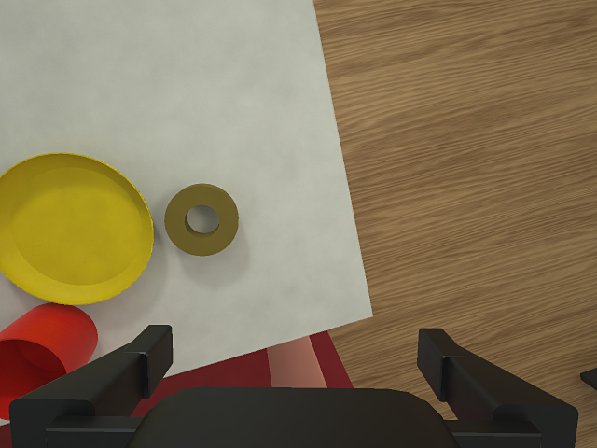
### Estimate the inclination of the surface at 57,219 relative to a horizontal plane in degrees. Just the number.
0

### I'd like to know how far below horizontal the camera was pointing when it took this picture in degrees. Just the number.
74

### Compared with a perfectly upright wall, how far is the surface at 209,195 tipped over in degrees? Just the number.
90

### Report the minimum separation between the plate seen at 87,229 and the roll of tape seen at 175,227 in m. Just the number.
0.011

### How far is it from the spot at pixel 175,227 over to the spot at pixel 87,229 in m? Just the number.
0.085

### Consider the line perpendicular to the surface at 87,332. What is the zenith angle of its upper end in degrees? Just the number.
88

